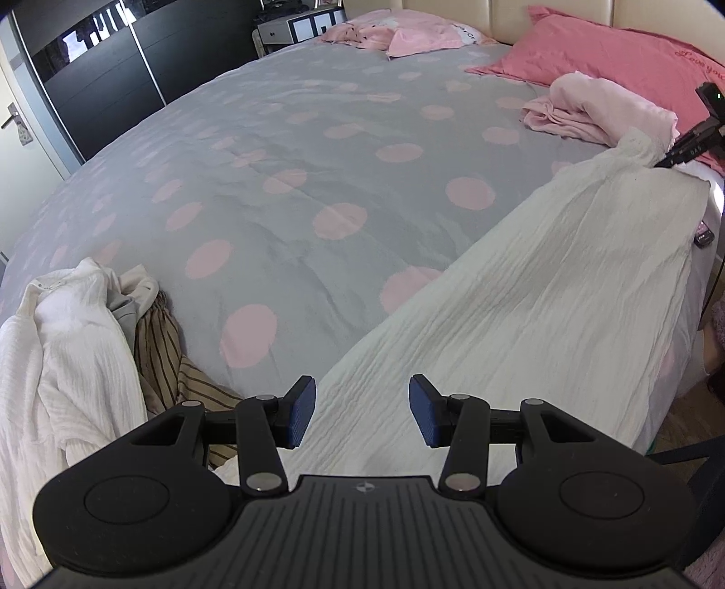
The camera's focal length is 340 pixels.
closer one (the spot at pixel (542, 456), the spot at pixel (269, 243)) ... the spot at pixel (542, 456)
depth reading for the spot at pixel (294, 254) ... 0.40 m
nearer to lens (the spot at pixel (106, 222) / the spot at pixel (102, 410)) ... the spot at pixel (102, 410)
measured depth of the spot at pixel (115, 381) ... 0.25 m
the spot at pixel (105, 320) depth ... 0.27 m
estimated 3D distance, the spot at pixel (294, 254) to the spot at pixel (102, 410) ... 0.28 m
